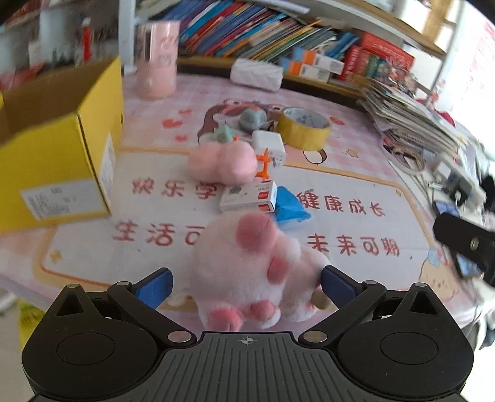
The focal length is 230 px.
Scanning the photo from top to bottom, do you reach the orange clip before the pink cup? no
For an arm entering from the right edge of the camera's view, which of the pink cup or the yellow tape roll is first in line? the yellow tape roll
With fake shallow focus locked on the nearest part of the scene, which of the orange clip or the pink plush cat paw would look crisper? the pink plush cat paw
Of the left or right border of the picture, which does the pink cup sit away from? right
